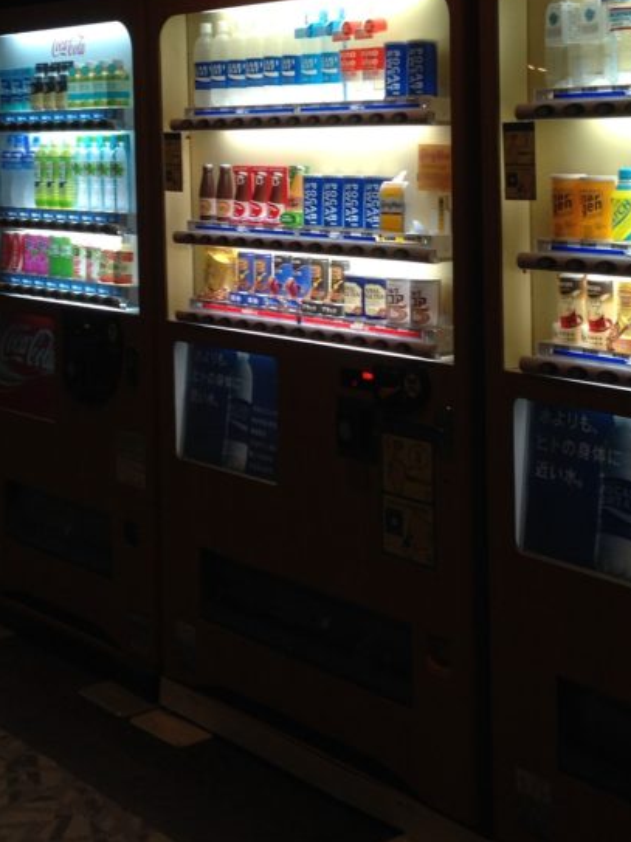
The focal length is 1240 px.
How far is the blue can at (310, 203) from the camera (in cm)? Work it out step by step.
Edges: (311, 173), (311, 228)
Real size ~ 15.0 cm
Size in the image = 228 - 173 = 55 px
Distance = focal length * real size / size in the image = 1240 * 15.0 / 55 = 338.2 cm
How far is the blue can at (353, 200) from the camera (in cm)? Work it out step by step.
Edges: (352, 176), (351, 231)
Real size ~ 14.3 cm
Size in the image = sqrt((352 - 351)**2 + (231 - 176)**2) = 55 px
Distance = focal length * real size / size in the image = 1240 * 14.3 / 55 = 322.4 cm
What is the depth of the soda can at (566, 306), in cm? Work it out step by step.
Edges: (570, 275), (568, 346)
Real size ~ 16.0 cm
Size in the image = sqrt((570 - 568)**2 + (346 - 275)**2) = 71 px
Distance = focal length * real size / size in the image = 1240 * 16.0 / 71 = 279.4 cm
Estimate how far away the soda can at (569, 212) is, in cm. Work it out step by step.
Edges: (567, 174), (567, 242)
Real size ~ 15.0 cm
Size in the image = 242 - 174 = 68 px
Distance = focal length * real size / size in the image = 1240 * 15.0 / 68 = 273.5 cm
